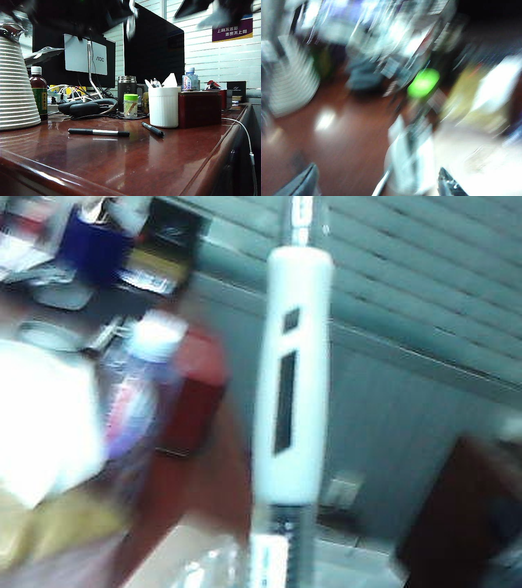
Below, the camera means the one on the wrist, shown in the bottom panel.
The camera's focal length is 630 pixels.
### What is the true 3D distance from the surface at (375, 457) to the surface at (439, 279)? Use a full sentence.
The estimated distance from the surface at (439, 279) to the surface at (375, 457) is 48 centimetres.

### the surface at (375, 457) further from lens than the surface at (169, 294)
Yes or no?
yes

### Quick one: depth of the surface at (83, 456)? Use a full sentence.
The surface at (83, 456) has a depth from the camera of 39 centimetres.

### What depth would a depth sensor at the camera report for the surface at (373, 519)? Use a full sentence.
Measured from the camera, the surface at (373, 519) is 170 centimetres away.

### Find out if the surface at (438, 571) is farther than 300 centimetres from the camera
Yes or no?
no

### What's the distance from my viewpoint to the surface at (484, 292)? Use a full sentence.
Measured from the camera, the surface at (484, 292) is 145 centimetres away.

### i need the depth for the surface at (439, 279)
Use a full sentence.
Looking through the camera, the surface at (439, 279) is about 142 centimetres away.

